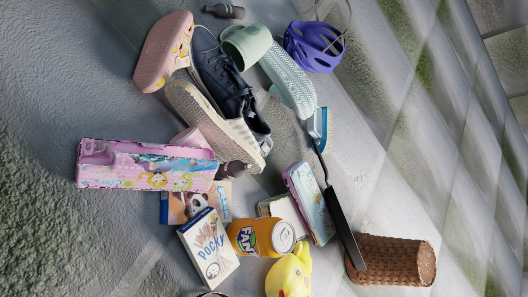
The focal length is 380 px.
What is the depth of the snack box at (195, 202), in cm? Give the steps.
Endpoints: (160, 204), (231, 201)
Actual size ≈ 14.3 cm
Size in the image = √((231 − 160)² + (204 − 201)²) = 71 px
Distance from the camera = focal length × actual size / size in the image = 380 × 14.3 / 71 = 76.5 cm
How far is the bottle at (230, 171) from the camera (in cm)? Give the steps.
Endpoints: (216, 172), (249, 167)
Actual size ≈ 6.9 cm
Size in the image = √((249 − 216)² + (172 − 167)²) = 33 px
Distance from the camera = focal length × actual size / size in the image = 380 × 6.9 / 33 = 79.5 cm
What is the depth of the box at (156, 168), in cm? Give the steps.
Endpoints: (76, 162), (216, 172)
Actual size ≈ 23.8 cm
Size in the image = √((216 − 76)² + (172 − 162)²) = 140 px
Distance from the camera = focal length × actual size / size in the image = 380 × 23.8 / 140 = 64.6 cm
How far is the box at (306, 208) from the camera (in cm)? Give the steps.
Endpoints: (292, 163), (327, 242)
Actual size ≈ 20.8 cm
Size in the image = √((327 − 292)² + (242 − 163)²) = 86 px
Distance from the camera = focal length × actual size / size in the image = 380 × 20.8 / 86 = 91.9 cm
